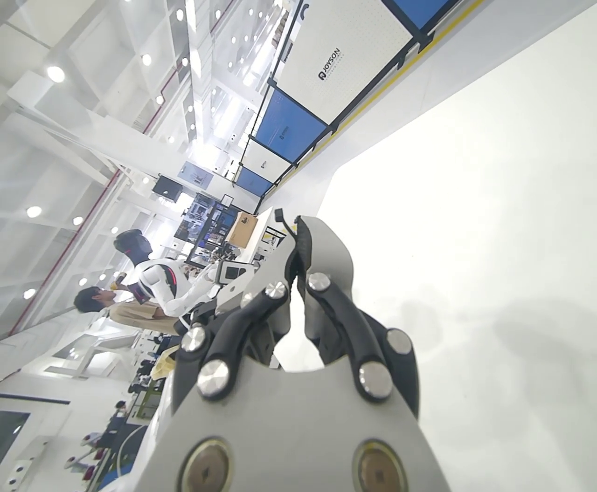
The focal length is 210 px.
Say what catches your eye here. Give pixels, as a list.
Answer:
- zip tie [281,220]

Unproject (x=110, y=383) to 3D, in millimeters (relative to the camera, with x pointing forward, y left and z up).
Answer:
(3294, 3230, -2426)

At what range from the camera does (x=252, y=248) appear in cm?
164.8

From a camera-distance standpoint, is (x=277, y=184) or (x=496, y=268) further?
(x=277, y=184)

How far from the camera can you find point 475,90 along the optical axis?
319mm

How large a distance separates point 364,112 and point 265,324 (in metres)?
2.816

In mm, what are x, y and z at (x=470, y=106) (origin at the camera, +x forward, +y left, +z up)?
(315, -238, 190)

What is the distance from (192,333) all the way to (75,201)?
5417 mm

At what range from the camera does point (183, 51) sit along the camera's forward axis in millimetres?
3978

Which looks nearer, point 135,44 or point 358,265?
point 358,265

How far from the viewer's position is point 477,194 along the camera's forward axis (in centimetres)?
25.3

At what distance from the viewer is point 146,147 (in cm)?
347.6

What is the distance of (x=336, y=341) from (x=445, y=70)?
210.3 cm

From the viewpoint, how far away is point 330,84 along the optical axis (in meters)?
2.442

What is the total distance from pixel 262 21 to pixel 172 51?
1.994 metres

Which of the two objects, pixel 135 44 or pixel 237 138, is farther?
pixel 237 138

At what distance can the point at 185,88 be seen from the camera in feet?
14.231

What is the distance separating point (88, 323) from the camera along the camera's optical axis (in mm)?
3812
